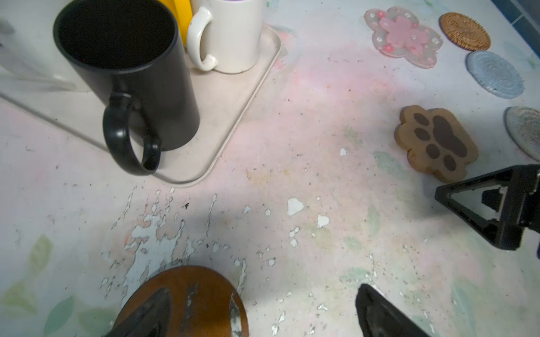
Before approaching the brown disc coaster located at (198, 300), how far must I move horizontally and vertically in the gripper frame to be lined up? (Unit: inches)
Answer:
left 2.2; down 2.9
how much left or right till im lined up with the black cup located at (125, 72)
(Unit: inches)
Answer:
left 3.5
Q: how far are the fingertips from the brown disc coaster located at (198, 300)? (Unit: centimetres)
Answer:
10.2
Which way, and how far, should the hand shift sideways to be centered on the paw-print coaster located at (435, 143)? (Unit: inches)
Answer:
right 9.9
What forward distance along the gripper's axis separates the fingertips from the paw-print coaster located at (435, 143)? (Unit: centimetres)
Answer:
20.6
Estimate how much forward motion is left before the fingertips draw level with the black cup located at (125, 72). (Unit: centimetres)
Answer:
7.7
